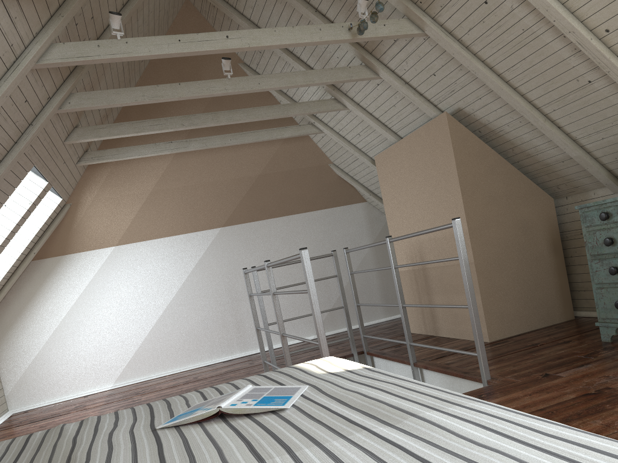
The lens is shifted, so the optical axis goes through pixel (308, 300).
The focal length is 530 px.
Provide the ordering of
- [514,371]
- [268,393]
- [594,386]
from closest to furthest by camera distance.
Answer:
1. [268,393]
2. [594,386]
3. [514,371]

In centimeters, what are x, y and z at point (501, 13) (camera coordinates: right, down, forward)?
(95, -141, 261)

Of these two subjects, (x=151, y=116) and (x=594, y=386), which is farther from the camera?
(x=151, y=116)

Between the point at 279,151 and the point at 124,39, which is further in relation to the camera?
the point at 279,151

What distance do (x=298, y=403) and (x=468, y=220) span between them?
2.72 m

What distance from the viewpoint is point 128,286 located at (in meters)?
4.98

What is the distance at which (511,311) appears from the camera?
141 inches

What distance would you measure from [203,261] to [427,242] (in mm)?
2258

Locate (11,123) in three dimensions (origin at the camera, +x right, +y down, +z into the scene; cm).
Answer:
(-148, -88, 264)

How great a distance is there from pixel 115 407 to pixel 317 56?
9.72 ft

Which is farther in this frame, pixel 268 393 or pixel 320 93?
pixel 320 93

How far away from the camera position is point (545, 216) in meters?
3.66

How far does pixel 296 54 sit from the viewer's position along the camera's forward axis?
3.88 metres

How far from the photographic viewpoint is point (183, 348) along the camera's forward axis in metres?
5.13

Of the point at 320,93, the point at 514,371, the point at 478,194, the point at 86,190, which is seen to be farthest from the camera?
the point at 86,190

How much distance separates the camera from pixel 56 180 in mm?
3905

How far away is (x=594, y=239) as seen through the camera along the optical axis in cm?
283

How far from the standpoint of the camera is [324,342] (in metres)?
2.41

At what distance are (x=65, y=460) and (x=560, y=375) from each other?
220 cm

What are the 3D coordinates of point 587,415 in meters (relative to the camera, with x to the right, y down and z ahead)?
(1.01, 0.42, 1.93)

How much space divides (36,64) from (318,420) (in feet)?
7.52

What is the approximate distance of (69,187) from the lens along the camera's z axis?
436 centimetres

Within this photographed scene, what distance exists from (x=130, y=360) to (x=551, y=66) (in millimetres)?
4100
